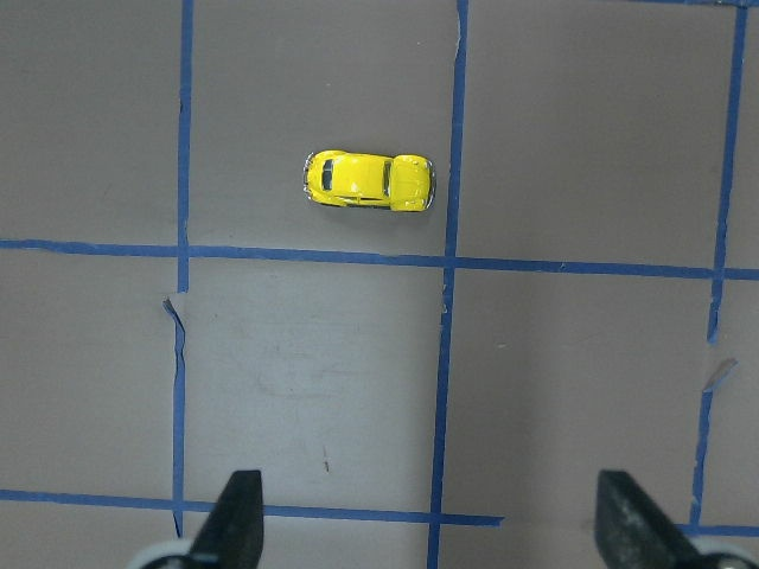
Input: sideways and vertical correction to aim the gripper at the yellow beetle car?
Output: Left: 1.9 in, then up: 4.5 in.
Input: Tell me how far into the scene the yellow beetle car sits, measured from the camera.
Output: 17.8 in.
